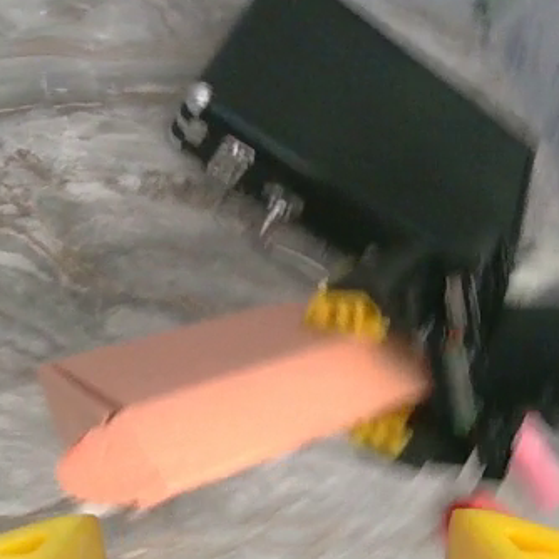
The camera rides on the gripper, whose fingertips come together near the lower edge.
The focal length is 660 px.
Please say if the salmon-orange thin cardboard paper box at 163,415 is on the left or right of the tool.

The salmon-orange thin cardboard paper box at 163,415? left.

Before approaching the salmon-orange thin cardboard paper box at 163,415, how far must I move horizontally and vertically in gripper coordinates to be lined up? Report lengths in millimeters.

Move the gripper 41 mm to the left and 76 mm down.

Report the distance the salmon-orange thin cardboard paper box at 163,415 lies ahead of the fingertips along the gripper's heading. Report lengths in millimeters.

It's 140 mm.

